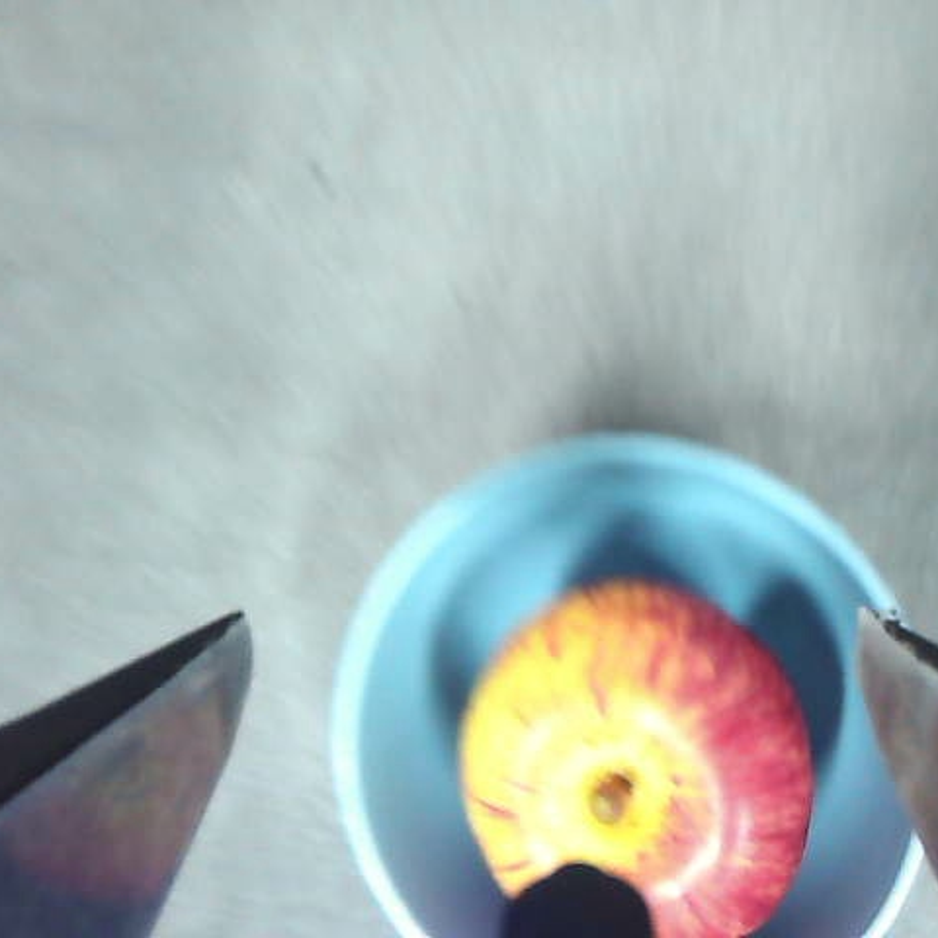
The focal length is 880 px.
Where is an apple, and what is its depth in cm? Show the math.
Position in the image: (639, 751)
Edges: (469, 709), (812, 801)
Apparent size = sqrt((812 - 469)**2 + (801 - 709)**2) = 355 px
Physical size ~ 7.0 cm
Depth = focal length * physical size / apparent size = 880 * 7.0 / 355 = 17.4 cm
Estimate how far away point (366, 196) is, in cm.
25.5
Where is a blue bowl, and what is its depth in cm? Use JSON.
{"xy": [417, 684], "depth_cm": 20.8}
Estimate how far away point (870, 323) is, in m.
0.233
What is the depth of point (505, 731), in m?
0.175
